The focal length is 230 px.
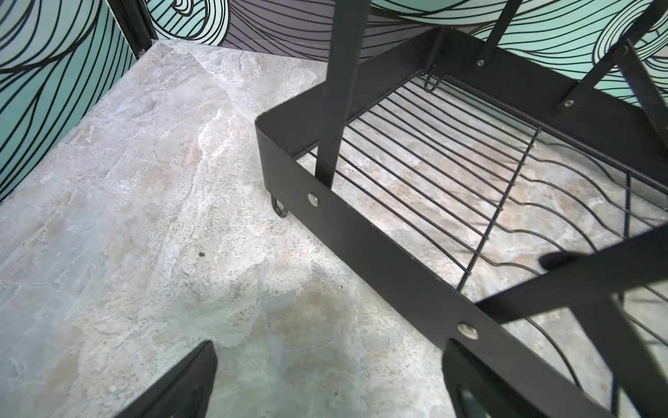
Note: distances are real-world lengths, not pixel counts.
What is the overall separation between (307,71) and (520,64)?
242mm

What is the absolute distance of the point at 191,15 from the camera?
33.8 cm

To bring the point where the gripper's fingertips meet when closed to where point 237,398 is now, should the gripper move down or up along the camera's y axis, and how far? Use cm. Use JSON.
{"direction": "down", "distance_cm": 4.3}

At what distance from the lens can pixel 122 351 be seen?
0.131 metres

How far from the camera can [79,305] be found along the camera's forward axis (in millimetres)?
141

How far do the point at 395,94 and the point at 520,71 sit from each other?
0.418 feet

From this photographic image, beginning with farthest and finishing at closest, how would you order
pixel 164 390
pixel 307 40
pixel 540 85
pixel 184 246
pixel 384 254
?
pixel 307 40 → pixel 540 85 → pixel 184 246 → pixel 384 254 → pixel 164 390

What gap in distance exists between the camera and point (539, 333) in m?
0.154

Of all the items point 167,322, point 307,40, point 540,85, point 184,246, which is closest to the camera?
point 167,322

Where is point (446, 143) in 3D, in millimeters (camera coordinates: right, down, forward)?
(125, -68, 248)

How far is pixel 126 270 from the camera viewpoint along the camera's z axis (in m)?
0.155

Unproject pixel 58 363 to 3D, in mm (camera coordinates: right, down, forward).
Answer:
(-146, 76, 126)

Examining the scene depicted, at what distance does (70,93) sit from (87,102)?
20 millimetres

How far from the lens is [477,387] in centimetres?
7.3

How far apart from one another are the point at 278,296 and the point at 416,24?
388mm

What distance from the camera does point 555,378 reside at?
0.084 m

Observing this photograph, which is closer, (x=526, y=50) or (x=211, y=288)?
(x=211, y=288)

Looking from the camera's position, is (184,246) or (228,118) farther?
(228,118)

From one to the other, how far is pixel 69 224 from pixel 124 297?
0.075 meters

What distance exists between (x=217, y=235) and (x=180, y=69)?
0.764ft

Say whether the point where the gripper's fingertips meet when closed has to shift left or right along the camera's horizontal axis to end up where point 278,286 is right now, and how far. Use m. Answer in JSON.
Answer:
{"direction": "left", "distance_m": 0.035}

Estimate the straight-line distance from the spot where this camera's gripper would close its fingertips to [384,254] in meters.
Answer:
0.045

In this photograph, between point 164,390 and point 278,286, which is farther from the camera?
point 278,286

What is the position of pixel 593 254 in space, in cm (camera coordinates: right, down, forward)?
(7.0, 1.0, 6.2)

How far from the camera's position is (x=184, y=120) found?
0.237m

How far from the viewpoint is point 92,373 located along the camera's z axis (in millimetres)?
125

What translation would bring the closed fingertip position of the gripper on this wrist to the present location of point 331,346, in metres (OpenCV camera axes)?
(0.001, 0.027, 0.048)
